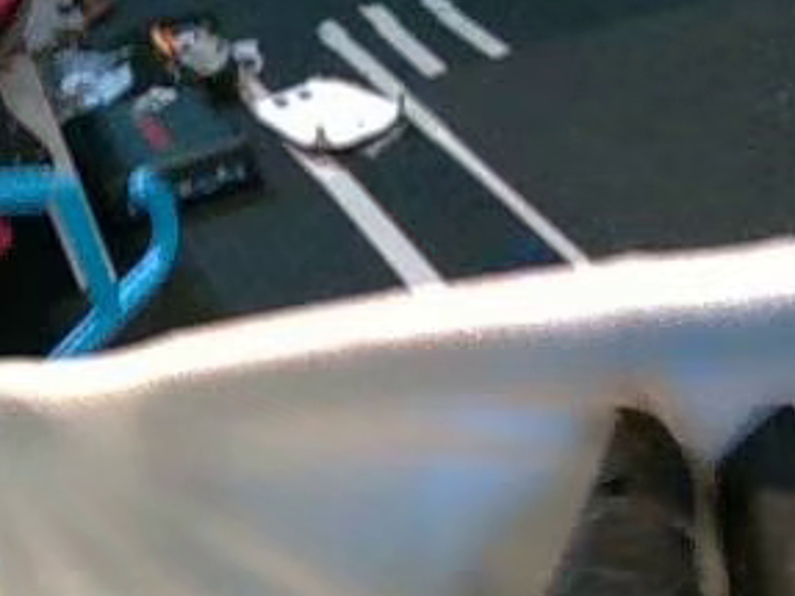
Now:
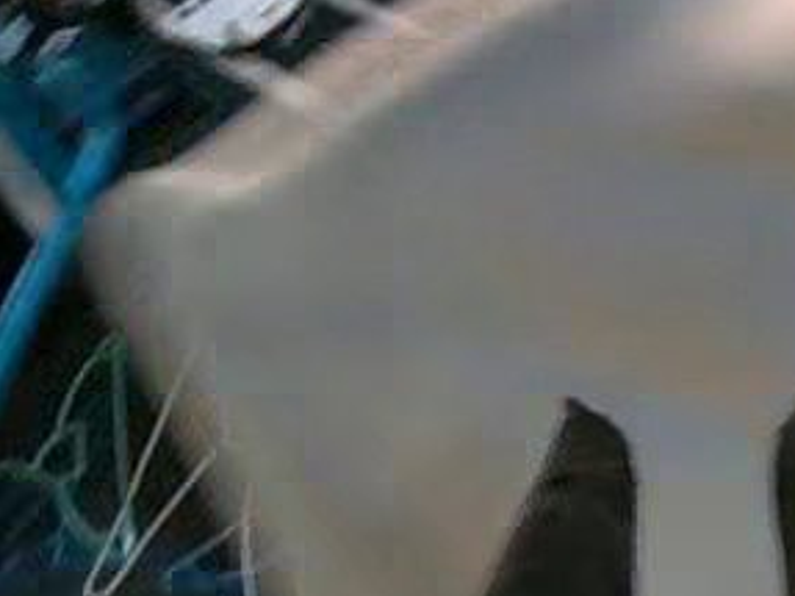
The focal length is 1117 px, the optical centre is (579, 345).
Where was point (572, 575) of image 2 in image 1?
on the gripper
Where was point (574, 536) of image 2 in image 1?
on the gripper
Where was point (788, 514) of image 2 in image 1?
on the gripper
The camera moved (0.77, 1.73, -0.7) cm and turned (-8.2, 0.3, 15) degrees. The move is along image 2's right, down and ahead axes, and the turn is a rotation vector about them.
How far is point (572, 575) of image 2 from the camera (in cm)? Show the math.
Match in image 1: it moves with the camera, so can't triangulate
Depth ≈ 7.5 cm
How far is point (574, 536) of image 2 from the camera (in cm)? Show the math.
Match in image 1: it moves with the camera, so can't triangulate
Depth ≈ 7.9 cm
